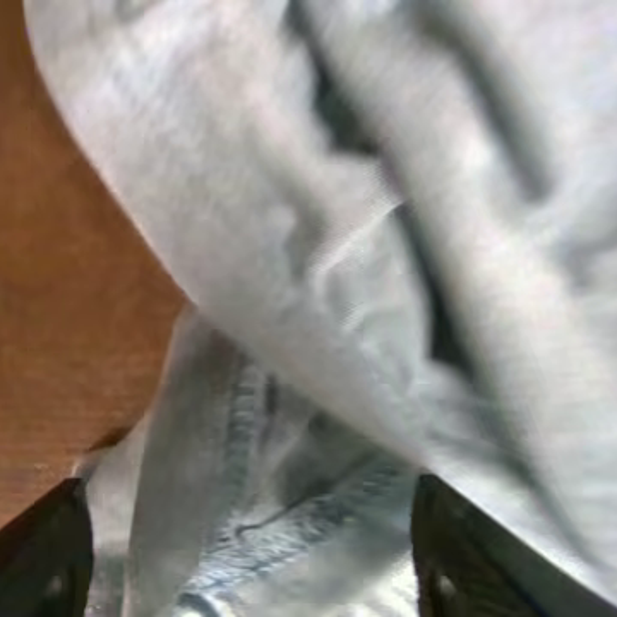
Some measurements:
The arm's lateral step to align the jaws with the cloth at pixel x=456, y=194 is 3.8 centimeters to the right.
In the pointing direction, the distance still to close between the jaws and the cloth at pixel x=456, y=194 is 3.0 centimeters.
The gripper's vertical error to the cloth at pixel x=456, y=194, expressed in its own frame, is 4.6 centimeters up.
